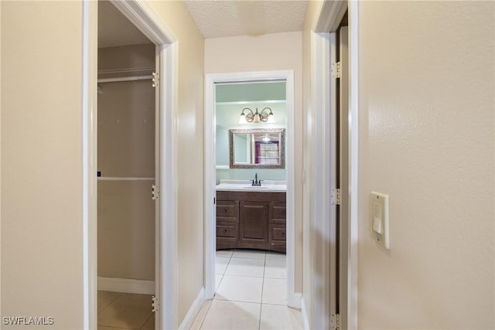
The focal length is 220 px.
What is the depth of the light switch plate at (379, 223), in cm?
56.0
